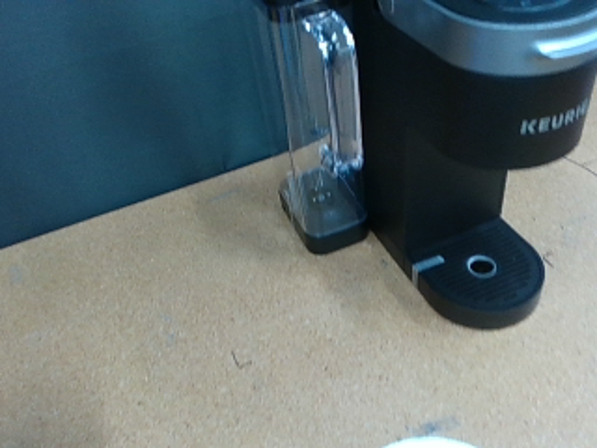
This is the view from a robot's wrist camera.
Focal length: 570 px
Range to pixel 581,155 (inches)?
28.7 inches
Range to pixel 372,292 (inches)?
23.7 inches
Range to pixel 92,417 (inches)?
20.9 inches
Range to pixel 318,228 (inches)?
24.9 inches
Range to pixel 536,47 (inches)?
13.9 inches
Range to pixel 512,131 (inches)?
15.6 inches
